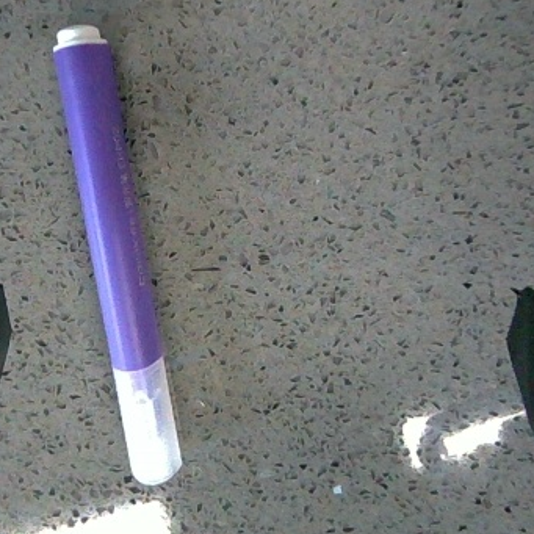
The distance separating the purple pen from the fingertips is 7.7 cm.
